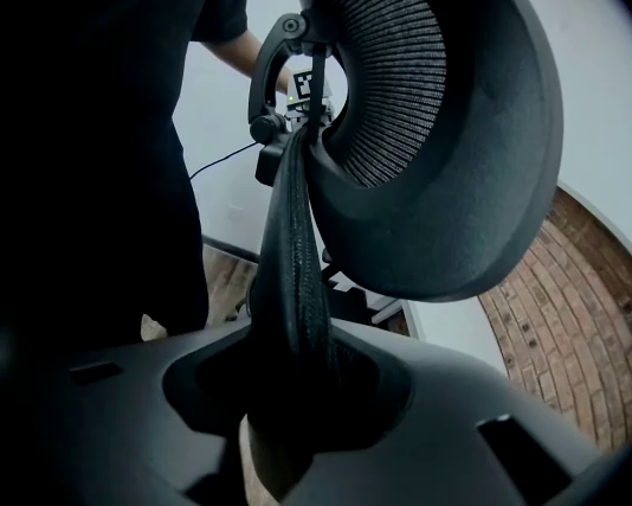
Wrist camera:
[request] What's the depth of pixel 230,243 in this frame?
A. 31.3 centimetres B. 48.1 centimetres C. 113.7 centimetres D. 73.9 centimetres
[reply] C. 113.7 centimetres
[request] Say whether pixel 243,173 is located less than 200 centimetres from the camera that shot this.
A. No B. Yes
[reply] B. Yes
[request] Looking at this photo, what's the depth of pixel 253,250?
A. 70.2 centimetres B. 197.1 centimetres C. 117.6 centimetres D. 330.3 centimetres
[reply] C. 117.6 centimetres
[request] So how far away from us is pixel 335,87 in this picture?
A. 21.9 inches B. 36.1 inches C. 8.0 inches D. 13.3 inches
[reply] A. 21.9 inches
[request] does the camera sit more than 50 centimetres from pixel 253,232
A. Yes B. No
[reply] A. Yes
